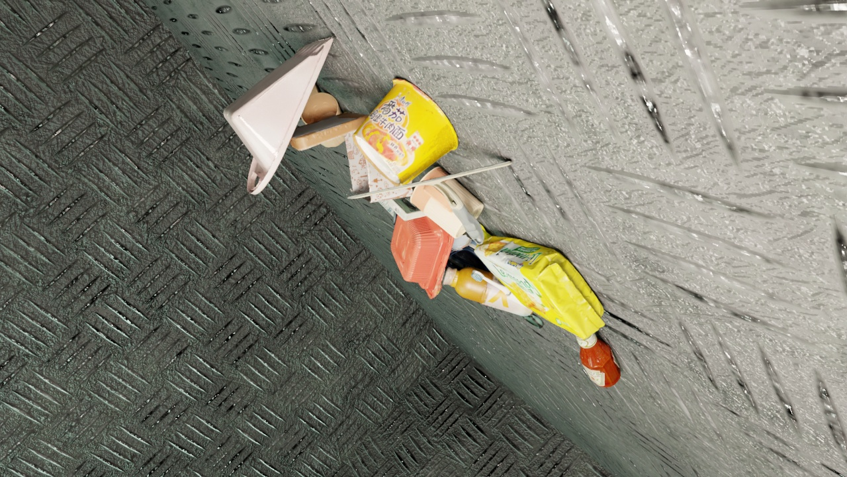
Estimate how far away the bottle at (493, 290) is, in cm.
122.3
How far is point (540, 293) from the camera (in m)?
0.998
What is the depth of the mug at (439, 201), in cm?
105.9
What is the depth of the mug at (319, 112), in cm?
134.8
